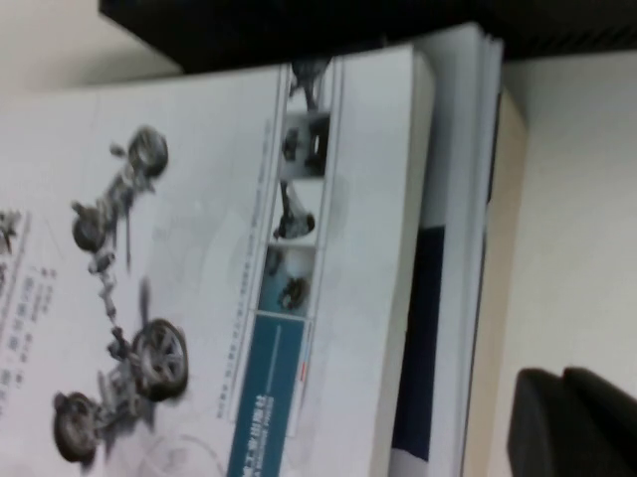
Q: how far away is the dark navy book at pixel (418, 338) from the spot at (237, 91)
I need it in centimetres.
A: Around 12.5 centimetres.
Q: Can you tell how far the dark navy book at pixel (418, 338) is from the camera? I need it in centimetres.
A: Roughly 21.7 centimetres.
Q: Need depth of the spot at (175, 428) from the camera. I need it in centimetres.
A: Approximately 23.8 centimetres.
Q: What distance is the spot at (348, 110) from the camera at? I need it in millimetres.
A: Maybe 224 millimetres.
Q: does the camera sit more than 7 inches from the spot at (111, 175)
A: Yes.
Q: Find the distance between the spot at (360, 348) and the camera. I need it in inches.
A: Roughly 8.1 inches.
